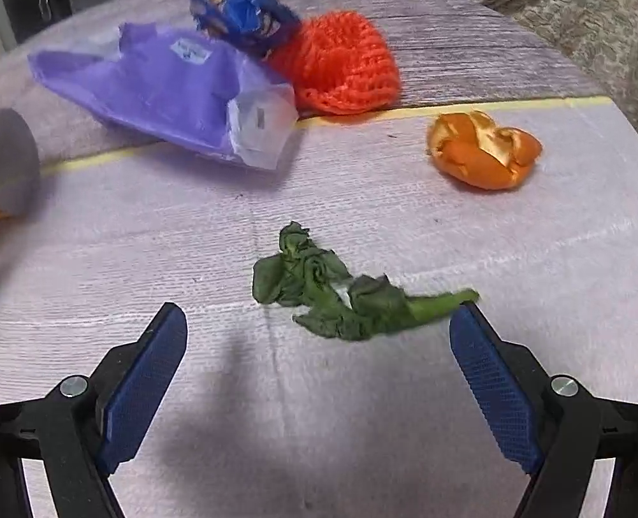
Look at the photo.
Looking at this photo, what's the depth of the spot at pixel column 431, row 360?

15.1 centimeters or so.

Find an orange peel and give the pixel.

column 482, row 149

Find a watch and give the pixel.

This photo doesn't show any watch.

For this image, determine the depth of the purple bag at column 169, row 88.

The camera is 20.1 centimeters from the purple bag at column 169, row 88.

